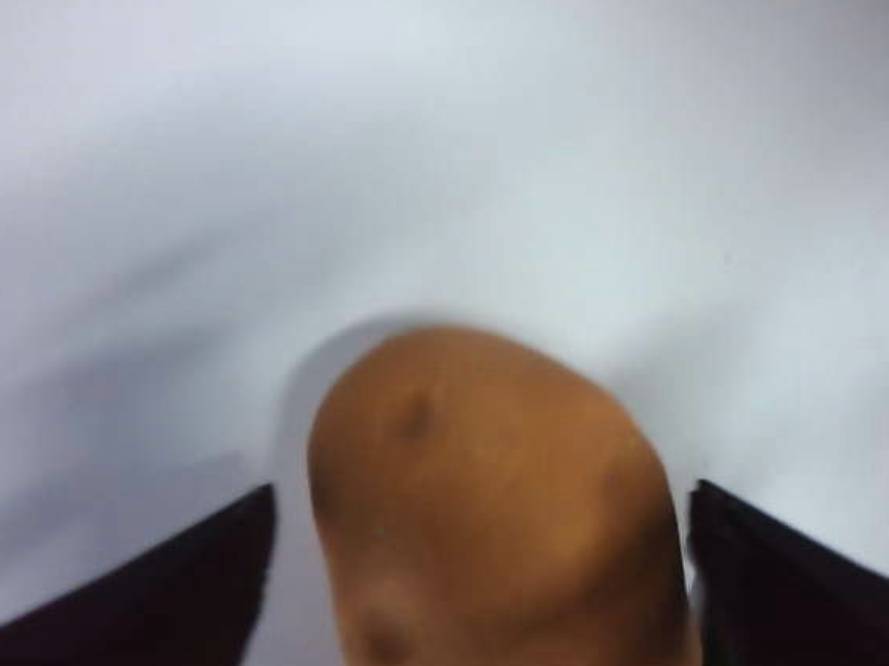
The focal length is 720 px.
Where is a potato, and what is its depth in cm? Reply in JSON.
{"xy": [496, 535], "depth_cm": 11.3}
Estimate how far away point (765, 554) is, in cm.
10.3
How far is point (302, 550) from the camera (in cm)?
15.9
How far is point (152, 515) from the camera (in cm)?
15.4
